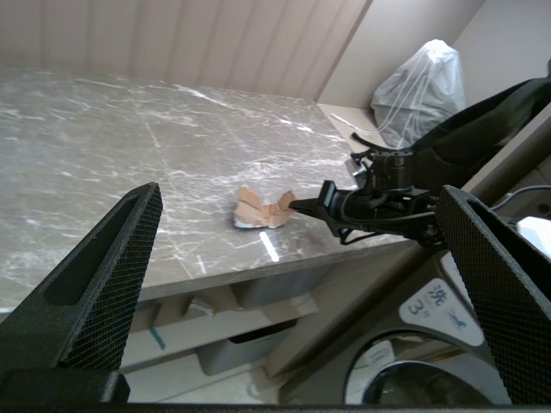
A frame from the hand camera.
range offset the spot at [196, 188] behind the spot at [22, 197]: 148 millimeters
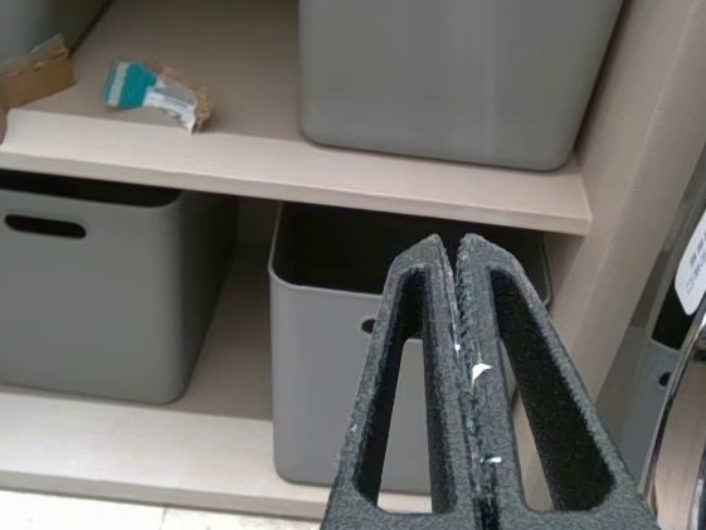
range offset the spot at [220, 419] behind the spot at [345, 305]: 236 millimeters
